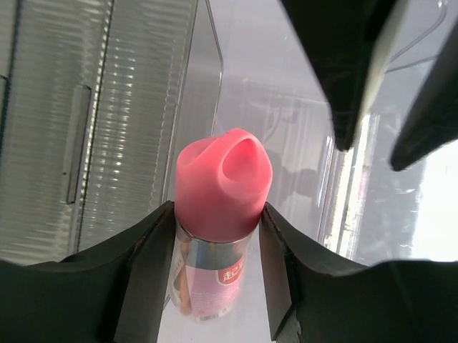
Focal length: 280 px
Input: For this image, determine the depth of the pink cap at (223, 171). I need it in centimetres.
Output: 11.6 centimetres.
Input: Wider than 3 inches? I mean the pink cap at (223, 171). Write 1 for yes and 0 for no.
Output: 0
